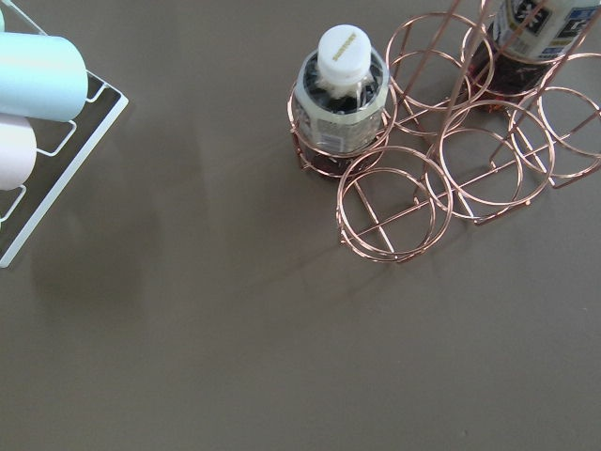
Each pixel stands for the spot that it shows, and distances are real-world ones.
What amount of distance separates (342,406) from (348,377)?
0.028m

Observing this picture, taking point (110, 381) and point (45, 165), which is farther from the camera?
point (45, 165)

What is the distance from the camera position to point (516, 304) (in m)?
0.430

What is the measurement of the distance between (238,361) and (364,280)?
150 mm

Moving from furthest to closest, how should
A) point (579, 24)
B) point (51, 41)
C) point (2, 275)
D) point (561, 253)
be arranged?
1. point (2, 275)
2. point (561, 253)
3. point (51, 41)
4. point (579, 24)

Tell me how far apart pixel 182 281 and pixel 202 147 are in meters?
0.145

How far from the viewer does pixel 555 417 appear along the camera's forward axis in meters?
0.411

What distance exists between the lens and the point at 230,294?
1.474 ft

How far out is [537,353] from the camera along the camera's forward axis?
42.2 cm

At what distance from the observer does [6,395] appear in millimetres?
445

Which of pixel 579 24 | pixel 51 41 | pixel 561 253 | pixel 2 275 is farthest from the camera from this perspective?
pixel 2 275

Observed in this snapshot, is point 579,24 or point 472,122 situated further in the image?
point 472,122

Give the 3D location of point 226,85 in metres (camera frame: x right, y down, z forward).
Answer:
(-0.083, -0.159, 0.487)

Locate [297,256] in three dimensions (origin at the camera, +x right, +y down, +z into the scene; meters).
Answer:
(-0.004, 0.030, 0.452)

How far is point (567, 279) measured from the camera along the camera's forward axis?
0.432m

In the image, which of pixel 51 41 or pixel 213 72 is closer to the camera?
pixel 51 41

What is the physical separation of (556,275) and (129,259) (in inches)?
17.17

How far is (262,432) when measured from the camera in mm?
425

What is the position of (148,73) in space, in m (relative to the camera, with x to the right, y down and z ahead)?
(-0.172, -0.175, 0.494)

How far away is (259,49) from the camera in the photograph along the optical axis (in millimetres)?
492

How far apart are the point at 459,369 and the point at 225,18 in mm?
454

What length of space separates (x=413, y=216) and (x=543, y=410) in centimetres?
22.0

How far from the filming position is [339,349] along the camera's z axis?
1.424 ft
